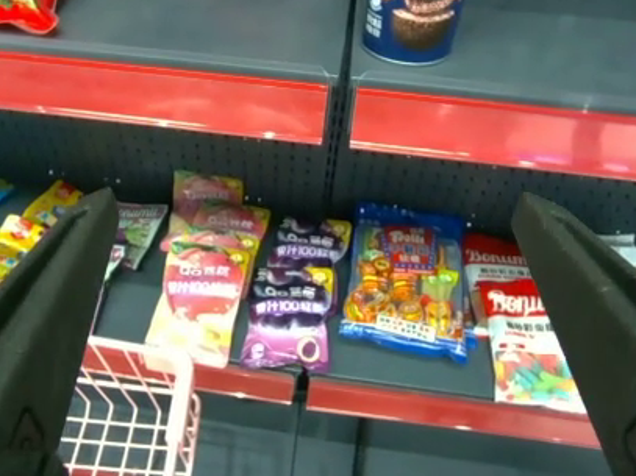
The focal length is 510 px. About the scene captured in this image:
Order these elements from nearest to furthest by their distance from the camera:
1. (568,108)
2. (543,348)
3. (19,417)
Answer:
(19,417) → (568,108) → (543,348)

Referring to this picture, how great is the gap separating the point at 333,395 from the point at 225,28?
1.477 ft

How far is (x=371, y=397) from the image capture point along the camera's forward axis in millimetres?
634

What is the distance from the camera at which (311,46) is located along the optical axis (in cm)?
36.2

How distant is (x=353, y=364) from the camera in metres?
0.646

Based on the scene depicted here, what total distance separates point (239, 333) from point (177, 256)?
14.0 centimetres

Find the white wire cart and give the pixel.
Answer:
(144, 362)

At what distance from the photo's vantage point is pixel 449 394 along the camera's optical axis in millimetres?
634

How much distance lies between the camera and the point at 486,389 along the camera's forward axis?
644mm

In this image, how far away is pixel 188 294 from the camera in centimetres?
66.6

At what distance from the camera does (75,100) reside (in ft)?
1.138

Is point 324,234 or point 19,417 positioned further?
point 324,234

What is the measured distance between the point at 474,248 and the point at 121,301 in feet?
1.712

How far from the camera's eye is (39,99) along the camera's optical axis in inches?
13.73

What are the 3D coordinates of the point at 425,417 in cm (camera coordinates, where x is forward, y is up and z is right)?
(64.8, -22.5, 13.4)

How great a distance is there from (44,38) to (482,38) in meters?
0.320

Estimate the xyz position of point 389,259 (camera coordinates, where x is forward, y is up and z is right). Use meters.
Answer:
(0.723, -0.031, 0.100)

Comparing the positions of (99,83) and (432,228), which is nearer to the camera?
(99,83)
